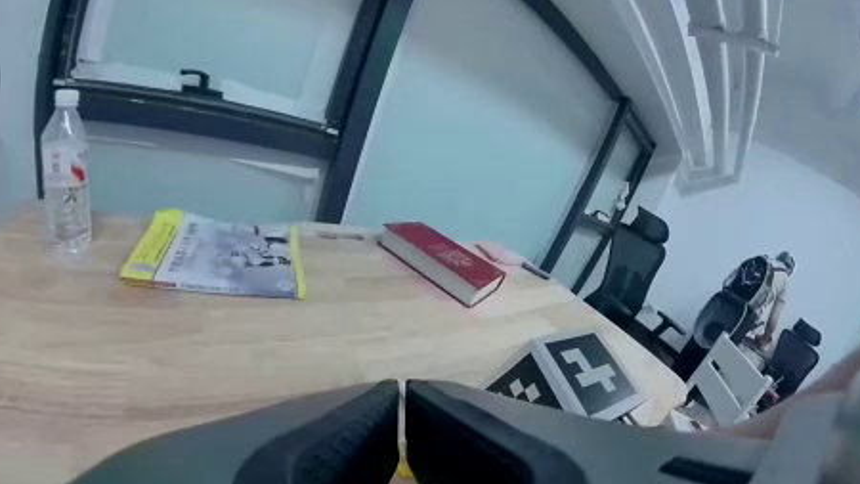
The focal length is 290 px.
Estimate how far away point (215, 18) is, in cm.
61.4
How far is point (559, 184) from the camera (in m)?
1.74
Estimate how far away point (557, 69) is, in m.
1.28
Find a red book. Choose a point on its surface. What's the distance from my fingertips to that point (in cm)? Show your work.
Where the fingertips would meet: pixel (419, 371), depth ≈ 11.0 cm
Red book: pixel (463, 272), depth ≈ 59.1 cm
Forward = object depth - fingertip depth = 59.1 - 11.0 = 48.1 cm
Right of the fingertips ≈ 12.6 cm
Down from the fingertips ≈ 1.6 cm
Total distance = √(forward² + right² + down²) = √(48.1² + 12.6² + 1.6²) = 49.7 cm
